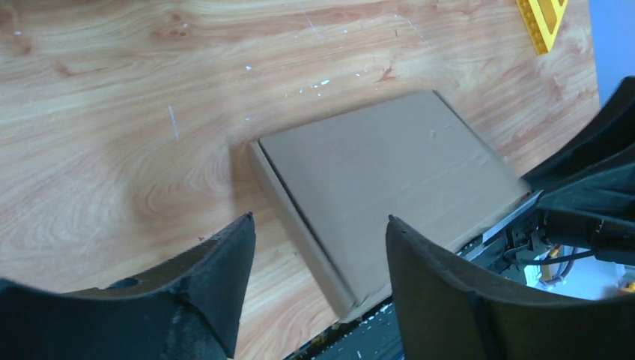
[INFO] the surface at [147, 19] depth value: 0.215 meters.
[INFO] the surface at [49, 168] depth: 0.191 meters.
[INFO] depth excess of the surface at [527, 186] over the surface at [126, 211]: 0.078 meters.
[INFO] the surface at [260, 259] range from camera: 0.261 meters.
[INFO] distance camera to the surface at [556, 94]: 0.511 meters.
